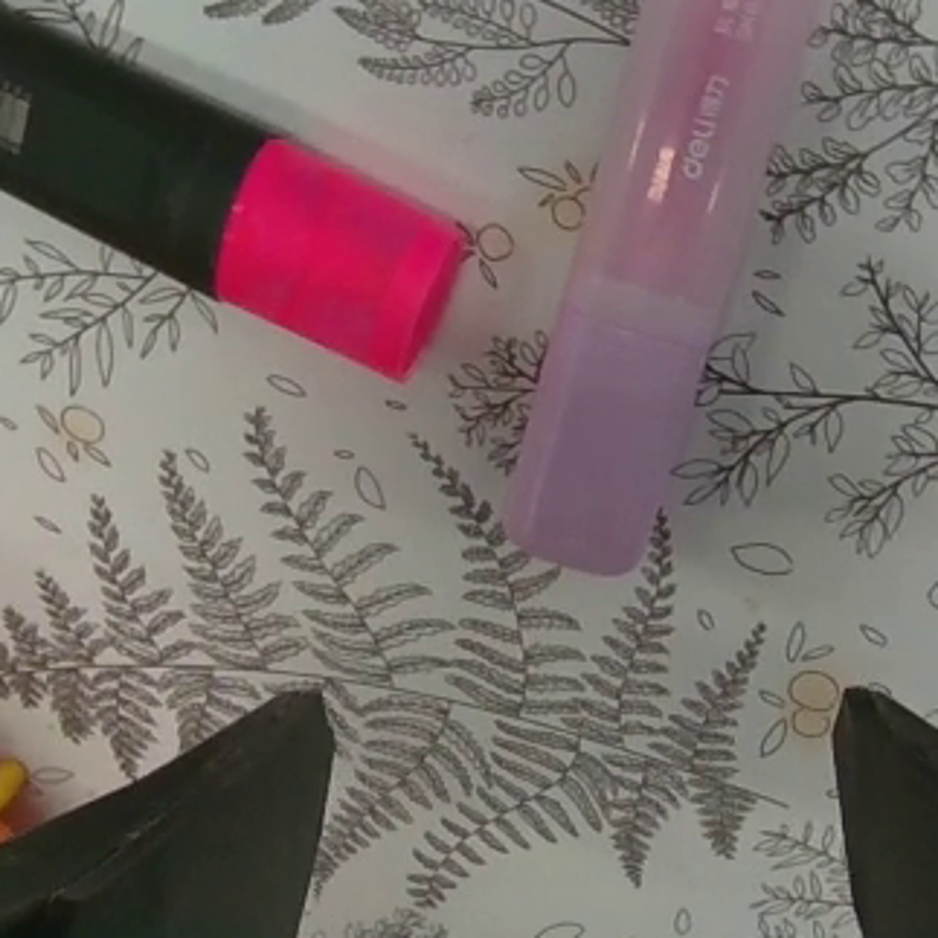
the highlighter located at [262, 225] less than 7.7 inches from the end effector fingertips
(yes/no) -> yes
